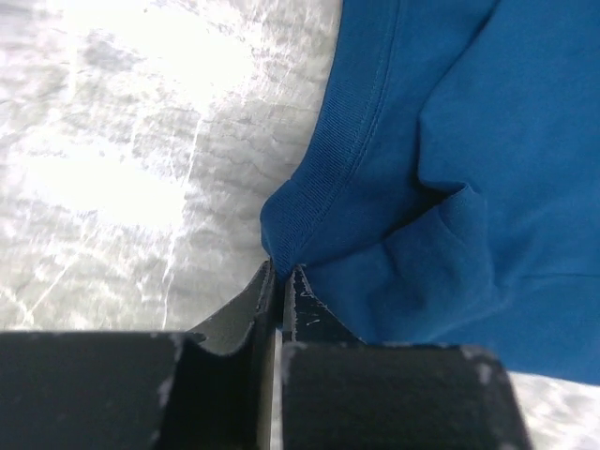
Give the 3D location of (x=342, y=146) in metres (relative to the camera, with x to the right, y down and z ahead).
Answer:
(0.019, -0.034, 0.155)

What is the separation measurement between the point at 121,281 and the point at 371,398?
0.498 ft

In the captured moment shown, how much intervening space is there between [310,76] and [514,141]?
0.329 feet

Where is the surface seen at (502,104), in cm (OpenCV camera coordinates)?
(9.2, -5.5, 16.4)

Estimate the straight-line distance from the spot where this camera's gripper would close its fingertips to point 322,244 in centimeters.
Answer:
2.5

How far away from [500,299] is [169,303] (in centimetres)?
16.3

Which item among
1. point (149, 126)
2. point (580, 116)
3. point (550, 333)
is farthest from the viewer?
point (550, 333)

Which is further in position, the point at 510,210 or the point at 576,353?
the point at 576,353

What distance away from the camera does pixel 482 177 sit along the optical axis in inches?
6.72

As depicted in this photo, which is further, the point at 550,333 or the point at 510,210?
the point at 550,333

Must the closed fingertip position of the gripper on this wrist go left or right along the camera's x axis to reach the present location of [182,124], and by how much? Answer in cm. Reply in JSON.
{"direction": "left", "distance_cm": 4.0}

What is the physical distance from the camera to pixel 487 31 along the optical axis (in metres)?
0.153

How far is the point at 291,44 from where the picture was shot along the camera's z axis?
0.471ft

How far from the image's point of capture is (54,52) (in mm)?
129

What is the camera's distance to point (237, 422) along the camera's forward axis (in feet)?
0.198

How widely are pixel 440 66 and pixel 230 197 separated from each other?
0.349ft

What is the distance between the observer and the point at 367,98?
0.496 ft

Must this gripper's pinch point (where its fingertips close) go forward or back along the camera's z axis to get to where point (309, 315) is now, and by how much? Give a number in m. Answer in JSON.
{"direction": "back", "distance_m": 0.058}

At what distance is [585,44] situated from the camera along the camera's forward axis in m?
0.163

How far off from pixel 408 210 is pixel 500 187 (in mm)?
47

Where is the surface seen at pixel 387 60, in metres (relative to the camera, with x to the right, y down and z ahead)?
(0.036, -0.068, 0.148)

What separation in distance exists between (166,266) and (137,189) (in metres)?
0.035

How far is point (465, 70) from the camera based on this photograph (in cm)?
15.7

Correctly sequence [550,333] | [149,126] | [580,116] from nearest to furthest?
[149,126] → [580,116] → [550,333]

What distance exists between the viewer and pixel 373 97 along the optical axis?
0.496 ft

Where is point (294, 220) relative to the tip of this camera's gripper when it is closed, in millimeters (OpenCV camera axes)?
(4, -20, 7)
